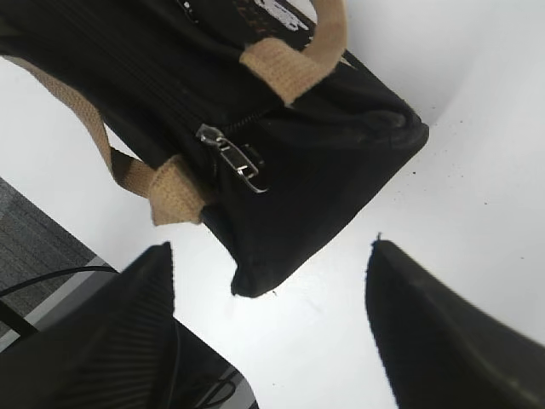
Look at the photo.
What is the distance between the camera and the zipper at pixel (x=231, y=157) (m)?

Its depth is about 0.174 meters.

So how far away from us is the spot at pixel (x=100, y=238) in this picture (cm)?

Maybe 40.0 centimeters.

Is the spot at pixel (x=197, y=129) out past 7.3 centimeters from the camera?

Yes

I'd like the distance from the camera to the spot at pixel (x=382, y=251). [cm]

10.9 centimeters or so.

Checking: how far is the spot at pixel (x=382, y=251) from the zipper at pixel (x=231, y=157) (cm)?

8.5 centimeters

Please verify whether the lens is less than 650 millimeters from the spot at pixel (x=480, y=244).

Yes

